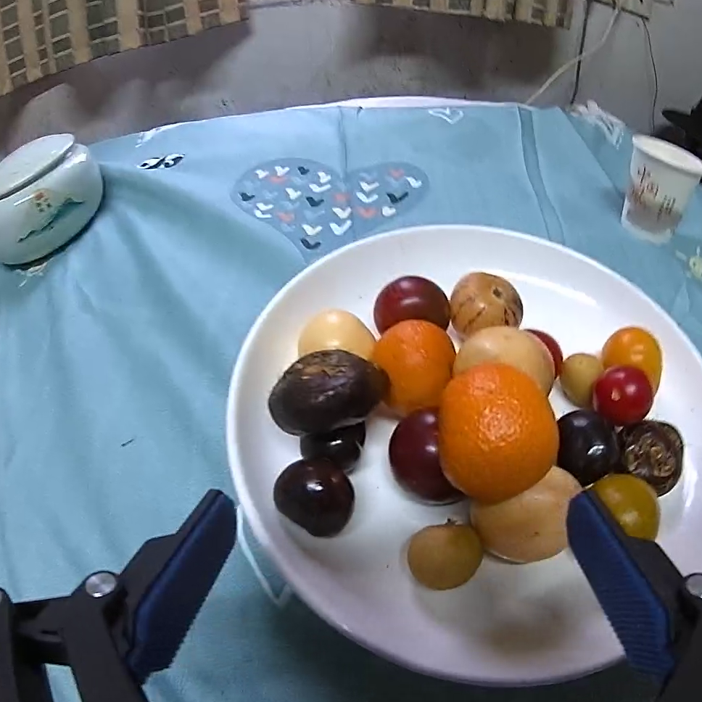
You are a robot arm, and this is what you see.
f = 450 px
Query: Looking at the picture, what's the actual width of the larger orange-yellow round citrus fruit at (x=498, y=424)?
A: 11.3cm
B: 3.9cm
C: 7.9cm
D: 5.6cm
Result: B: 3.9cm
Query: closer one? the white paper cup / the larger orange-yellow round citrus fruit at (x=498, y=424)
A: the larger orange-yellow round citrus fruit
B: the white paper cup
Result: A: the larger orange-yellow round citrus fruit
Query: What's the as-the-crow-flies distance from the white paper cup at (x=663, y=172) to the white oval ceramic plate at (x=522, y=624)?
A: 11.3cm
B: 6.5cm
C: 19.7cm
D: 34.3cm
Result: D: 34.3cm
